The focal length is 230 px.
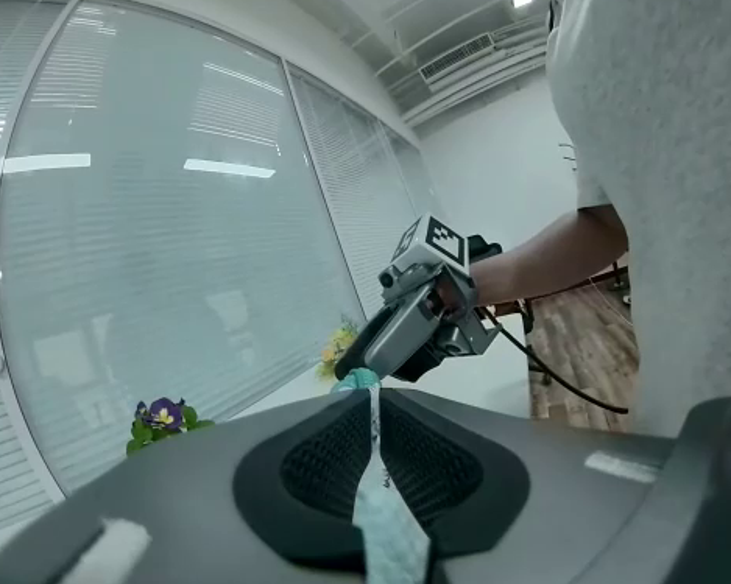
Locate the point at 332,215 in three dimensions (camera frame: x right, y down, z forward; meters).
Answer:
(-0.149, -0.341, 1.007)

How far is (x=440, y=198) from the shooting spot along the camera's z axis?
2754 mm

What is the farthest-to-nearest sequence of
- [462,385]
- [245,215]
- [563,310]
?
[563,310] > [245,215] > [462,385]

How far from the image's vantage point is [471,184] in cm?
253.7

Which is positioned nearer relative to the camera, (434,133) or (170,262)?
(170,262)

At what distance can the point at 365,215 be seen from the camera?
122.7 centimetres

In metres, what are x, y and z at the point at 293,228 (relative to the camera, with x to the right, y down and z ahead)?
(-0.265, -0.231, 0.820)

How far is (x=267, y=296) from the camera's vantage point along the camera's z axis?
0.686 metres

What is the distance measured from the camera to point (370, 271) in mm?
1137

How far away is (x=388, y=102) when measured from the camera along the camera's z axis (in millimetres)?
2238

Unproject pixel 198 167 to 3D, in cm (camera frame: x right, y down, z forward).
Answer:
(-50.3, -35.9, 56.0)

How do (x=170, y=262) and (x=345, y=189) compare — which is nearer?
(x=170, y=262)

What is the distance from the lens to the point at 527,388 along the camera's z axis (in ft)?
0.908

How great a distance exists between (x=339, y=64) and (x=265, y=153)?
1567mm

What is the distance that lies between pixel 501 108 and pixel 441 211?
159.0cm

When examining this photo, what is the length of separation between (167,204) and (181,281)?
0.681 feet

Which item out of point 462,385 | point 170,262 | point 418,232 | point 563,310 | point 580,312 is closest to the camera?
point 418,232

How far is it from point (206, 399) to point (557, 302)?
10.008 feet

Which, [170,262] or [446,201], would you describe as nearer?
[170,262]

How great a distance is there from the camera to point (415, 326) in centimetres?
19.5

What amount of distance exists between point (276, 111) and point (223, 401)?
1.130 m

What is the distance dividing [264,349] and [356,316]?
0.426m

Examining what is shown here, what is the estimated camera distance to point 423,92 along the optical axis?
2.349m
